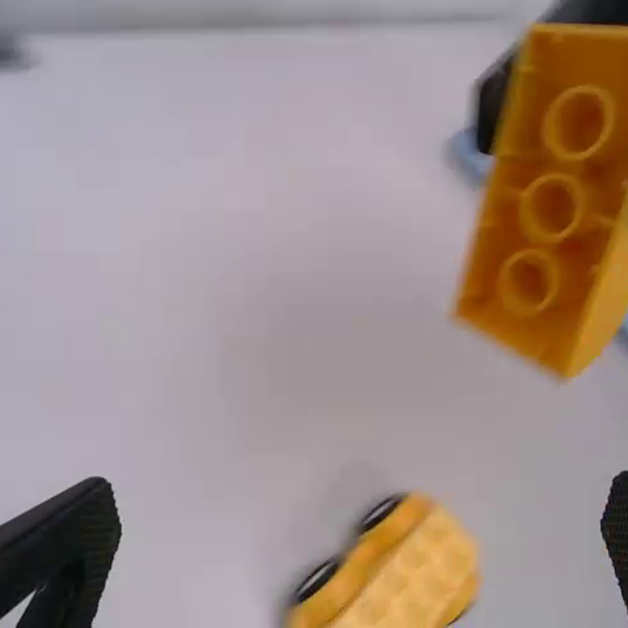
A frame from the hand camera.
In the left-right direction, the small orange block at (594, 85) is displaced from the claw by 3.9 centimeters to the right.
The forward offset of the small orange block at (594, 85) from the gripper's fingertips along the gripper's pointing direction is 2.4 centimeters.
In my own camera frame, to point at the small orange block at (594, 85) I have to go up.
